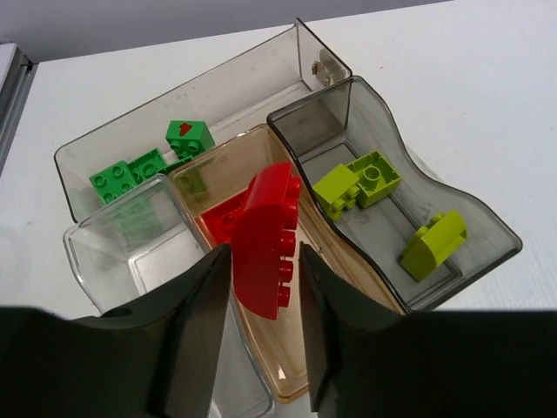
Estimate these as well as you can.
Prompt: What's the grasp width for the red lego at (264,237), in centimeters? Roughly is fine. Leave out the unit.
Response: 3

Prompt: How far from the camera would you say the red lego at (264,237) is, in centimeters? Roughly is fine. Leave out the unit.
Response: 13

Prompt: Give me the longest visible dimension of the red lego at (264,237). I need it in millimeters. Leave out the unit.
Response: 66

